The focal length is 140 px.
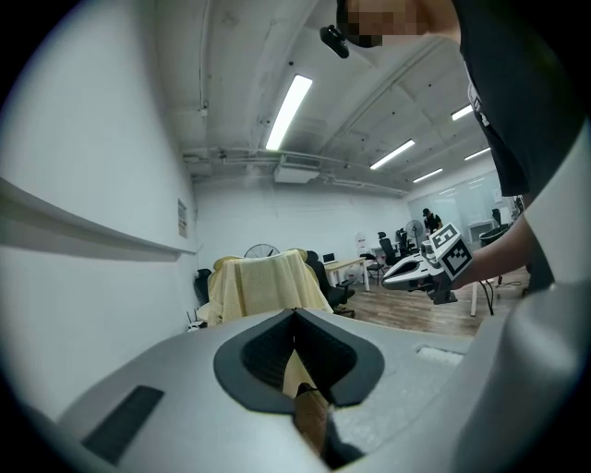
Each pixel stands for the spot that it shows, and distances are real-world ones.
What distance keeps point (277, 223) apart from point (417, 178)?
5.82 metres

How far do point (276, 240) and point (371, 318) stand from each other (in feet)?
7.72

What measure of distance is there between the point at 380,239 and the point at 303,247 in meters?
2.10

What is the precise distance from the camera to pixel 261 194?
3150 mm

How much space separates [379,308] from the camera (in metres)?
1.94

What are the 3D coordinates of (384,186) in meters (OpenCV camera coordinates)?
(3.330, -1.966, 4.573)

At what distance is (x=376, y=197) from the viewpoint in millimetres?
5024

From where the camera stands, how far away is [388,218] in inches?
202.75

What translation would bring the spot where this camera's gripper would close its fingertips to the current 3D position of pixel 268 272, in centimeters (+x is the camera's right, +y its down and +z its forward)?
(-9.9, 6.0, 33.3)

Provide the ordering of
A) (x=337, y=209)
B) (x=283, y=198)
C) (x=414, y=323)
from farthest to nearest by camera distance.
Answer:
(x=337, y=209)
(x=283, y=198)
(x=414, y=323)

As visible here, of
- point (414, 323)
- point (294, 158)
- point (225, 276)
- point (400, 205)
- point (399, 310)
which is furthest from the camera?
point (400, 205)

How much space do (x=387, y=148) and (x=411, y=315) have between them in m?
4.48

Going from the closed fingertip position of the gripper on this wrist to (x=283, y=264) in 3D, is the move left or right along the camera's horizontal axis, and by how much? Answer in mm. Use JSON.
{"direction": "left", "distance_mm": 50}

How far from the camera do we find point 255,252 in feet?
8.66

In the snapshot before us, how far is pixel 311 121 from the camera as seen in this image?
222.0 centimetres

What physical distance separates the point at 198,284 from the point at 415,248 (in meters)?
7.40

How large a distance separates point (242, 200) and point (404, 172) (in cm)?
636.1

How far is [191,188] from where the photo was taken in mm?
2361

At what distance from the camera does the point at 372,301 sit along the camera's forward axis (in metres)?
2.21

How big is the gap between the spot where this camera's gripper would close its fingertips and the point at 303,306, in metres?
0.42

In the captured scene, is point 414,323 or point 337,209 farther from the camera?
point 337,209

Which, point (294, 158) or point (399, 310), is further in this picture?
point (294, 158)

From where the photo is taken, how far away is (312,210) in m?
3.65

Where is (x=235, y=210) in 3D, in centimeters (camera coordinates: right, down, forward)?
(-132.2, -60.9, 285.2)

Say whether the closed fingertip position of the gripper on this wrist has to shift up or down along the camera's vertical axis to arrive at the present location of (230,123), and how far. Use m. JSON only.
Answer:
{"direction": "up", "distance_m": 1.899}

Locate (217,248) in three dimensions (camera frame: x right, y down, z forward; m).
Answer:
(-1.574, 0.197, 2.580)
